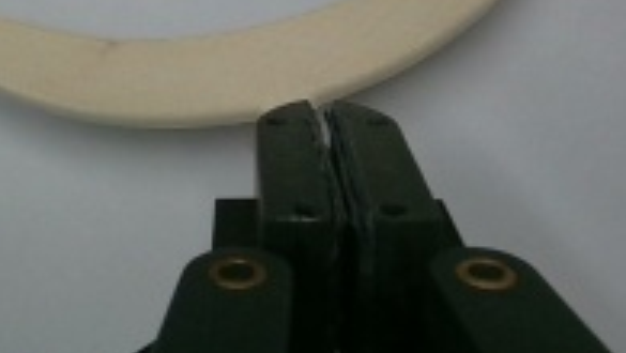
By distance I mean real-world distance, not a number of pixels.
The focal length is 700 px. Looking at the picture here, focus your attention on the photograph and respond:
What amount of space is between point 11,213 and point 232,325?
76mm

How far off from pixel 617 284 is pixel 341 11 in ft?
0.204

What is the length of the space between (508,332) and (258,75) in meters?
0.061

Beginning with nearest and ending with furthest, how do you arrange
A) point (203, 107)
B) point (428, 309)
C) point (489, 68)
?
1. point (428, 309)
2. point (203, 107)
3. point (489, 68)

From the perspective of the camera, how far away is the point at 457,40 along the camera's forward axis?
5.18 inches

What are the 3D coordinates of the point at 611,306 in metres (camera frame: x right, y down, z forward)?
(0.046, 0.020, 0.114)

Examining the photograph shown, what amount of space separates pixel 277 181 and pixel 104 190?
2.04 inches

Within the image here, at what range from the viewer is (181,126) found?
0.109m

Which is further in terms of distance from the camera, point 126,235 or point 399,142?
point 126,235

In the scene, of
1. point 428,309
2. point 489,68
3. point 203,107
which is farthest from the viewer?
point 489,68

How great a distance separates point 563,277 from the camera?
0.116 m

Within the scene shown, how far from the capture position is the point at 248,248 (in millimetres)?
75

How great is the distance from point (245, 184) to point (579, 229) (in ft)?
0.182

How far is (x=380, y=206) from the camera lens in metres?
0.078

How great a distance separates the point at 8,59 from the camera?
4.97 inches

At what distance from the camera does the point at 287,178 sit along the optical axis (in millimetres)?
84

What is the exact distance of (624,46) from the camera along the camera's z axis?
13.2cm

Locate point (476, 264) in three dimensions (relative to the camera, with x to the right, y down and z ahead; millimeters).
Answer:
(16, 9, 73)

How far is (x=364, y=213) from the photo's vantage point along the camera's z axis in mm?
79

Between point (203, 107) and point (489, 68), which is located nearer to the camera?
point (203, 107)

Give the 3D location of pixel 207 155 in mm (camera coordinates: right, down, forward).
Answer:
(-17, -3, 111)

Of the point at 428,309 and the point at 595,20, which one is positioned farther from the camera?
the point at 595,20

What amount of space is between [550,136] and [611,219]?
0.056 feet
